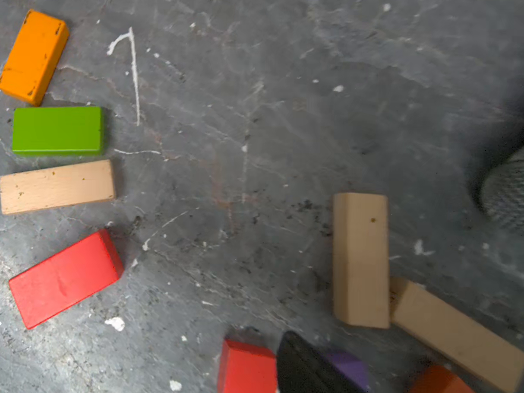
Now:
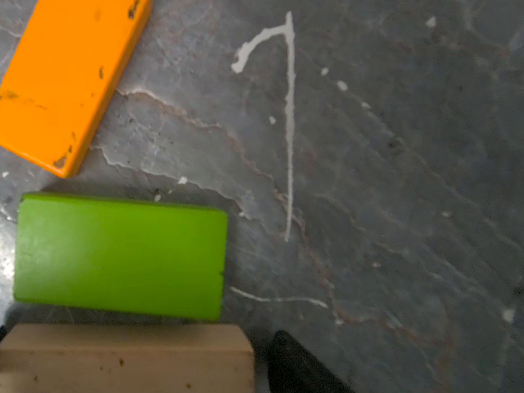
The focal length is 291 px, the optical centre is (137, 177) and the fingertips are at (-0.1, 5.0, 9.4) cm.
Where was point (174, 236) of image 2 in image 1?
[78, 117]
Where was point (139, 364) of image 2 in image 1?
[61, 173]
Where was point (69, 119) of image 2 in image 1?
[33, 75]
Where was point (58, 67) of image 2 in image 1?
[27, 56]
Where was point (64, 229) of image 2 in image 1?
[30, 120]
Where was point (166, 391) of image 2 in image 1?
[73, 182]
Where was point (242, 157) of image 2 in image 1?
[115, 90]
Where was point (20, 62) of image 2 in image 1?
[12, 56]
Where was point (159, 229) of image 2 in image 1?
[72, 115]
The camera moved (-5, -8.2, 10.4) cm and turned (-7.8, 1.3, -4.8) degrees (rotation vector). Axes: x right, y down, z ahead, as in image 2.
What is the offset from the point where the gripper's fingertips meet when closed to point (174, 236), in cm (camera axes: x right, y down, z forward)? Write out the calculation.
Same point in image 1: (78, 117)
Lens distortion: small
Without the rotation = (78, 117) rotated by (7.8, -1.3, 4.8) degrees = (76, 69)
Shift in y = 69 − 236 = -167 px
Pixels from centre = 69 − 177 = -108 px
Depth = (focal length × move down − pixels from centre × move ahead) ÷ shift = (291 × (-8.2) − (-108) × 10.4) ÷ (-167) = (-2386.2 − (-1123.2)) ÷ (-167) = -1263 ÷ (-167) = 7.6 cm
Right of the camera = (x − centre x) × depth ÷ focal length = (174 − 137) × 7.6 ÷ 291 = 1.0 cm
Down from the camera = (y − centre y) × depth ÷ focal length = (236 − 177) × 7.6 ÷ 291 = 1.5 cm
From the fingertips = (right, down, depth) − fingertips = (1.0, 1.5, 7.6) − (-0.1, 5.0, 9.4) = (1.1, -3.5, -1.8) cm
Would the fingertips close on that exact spot? no
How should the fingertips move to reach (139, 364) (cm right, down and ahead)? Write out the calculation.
Same point in image 1: (61, 173)
Lens distortion: small
Without the rotation = (61, 173) rotated by (7.8, -1.3, 4.8) degrees = (55, 126)
Shift in y = 126 − 364 = -238 px
Pixels from centre = 126 − 177 = -51 px
Depth = (focal length × move down − pixels from centre × move ahead) ÷ shift = (291 × (-8.2) − (-51) × 10.4) ÷ (-238) = (-2386.2 − (-530.4)) ÷ (-238) = -1855.8 ÷ (-238) = 7.8 cm
Right of the camera ≈ 0.1 cm
Down from the camera ≈ 4.7 cm
From the fingertips = (right, down, depth) − fingertips = (0.1, 4.7, 7.8) − (-0.1, 5.0, 9.4) = (0.2, -0.3, -1.6) cm
Would the fingertips close on that exact spot? maybe
